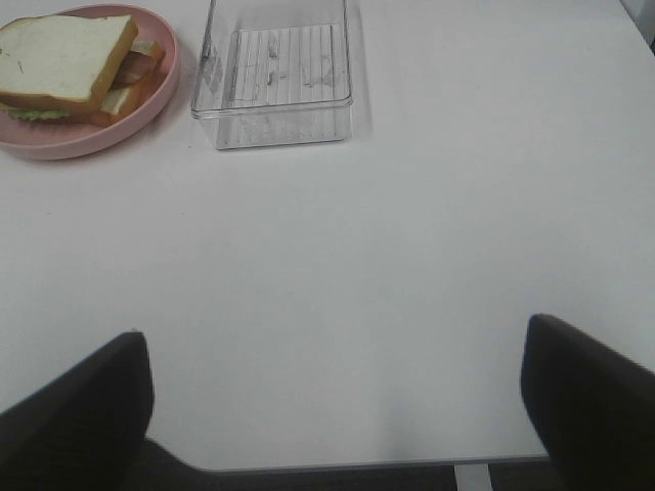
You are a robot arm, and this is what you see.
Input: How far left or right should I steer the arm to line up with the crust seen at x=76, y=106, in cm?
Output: 20.8 centimetres to the left
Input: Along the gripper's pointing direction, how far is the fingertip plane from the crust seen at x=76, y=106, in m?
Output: 0.352 metres
